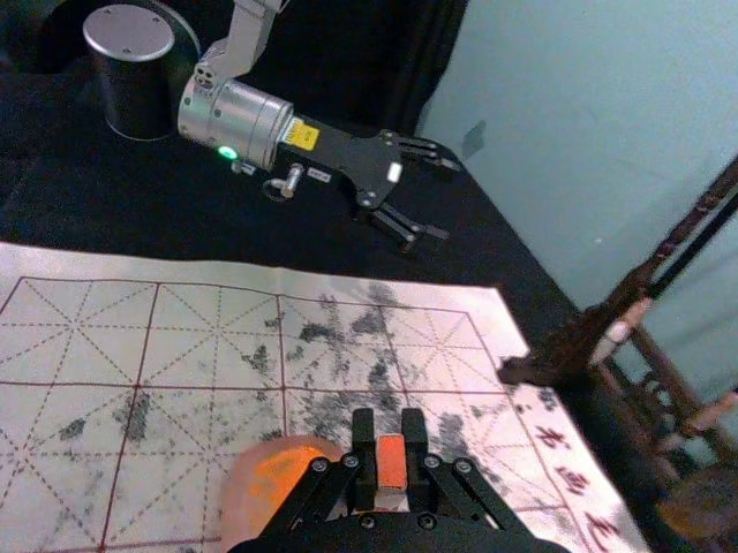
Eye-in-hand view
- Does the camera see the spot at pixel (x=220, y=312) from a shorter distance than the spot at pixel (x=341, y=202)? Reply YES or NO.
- YES.
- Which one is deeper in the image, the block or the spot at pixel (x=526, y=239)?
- The spot at pixel (x=526, y=239).
